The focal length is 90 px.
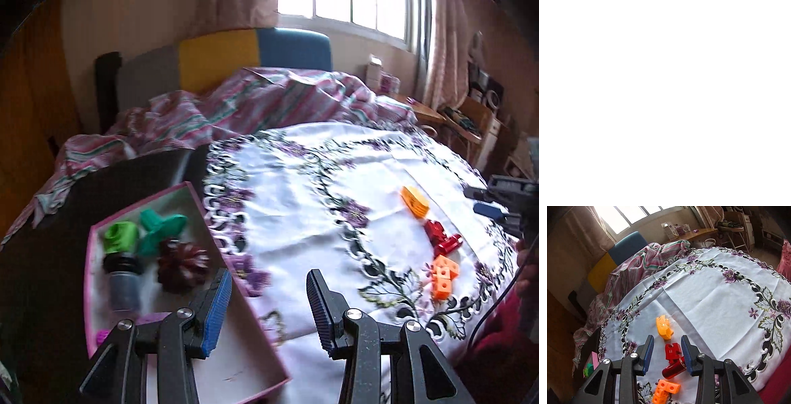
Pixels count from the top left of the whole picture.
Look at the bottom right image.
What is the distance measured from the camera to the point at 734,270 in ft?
0.768

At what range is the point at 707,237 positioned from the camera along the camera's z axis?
2.060ft

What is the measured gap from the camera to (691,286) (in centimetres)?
28.7

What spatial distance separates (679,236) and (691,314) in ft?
3.532

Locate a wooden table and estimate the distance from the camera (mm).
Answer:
(693,234), 667 mm

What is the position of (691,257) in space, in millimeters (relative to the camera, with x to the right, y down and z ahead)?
(125, -274, 399)

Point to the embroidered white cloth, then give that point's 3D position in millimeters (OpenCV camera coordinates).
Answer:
[714, 300], at (124, -31, 218)

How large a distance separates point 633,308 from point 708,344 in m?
0.323

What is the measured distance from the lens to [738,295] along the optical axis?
0.614 feet

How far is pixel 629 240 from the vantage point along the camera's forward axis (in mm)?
674

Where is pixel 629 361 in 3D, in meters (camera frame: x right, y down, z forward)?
(-0.033, 0.043, 0.070)

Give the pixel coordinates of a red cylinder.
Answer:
(673, 369)

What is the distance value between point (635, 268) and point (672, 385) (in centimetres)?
57.7

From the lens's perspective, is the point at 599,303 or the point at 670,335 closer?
the point at 670,335

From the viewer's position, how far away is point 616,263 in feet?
2.432

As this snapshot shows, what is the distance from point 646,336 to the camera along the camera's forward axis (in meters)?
0.262

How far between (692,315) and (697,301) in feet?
0.141

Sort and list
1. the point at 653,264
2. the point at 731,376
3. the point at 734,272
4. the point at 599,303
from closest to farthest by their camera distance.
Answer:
the point at 731,376
the point at 734,272
the point at 653,264
the point at 599,303

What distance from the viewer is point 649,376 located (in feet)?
0.603

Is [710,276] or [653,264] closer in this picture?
[710,276]
